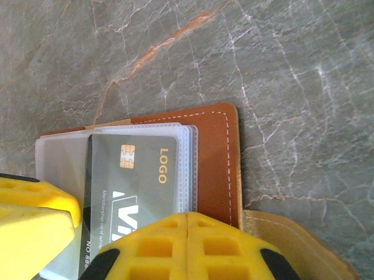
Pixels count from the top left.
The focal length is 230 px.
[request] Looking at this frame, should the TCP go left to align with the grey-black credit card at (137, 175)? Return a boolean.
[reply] True
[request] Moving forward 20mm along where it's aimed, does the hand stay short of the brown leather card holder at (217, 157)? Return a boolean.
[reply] False
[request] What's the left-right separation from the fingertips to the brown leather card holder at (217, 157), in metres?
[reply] right: 0.011
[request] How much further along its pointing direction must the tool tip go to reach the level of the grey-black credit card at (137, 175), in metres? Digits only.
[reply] 0.019
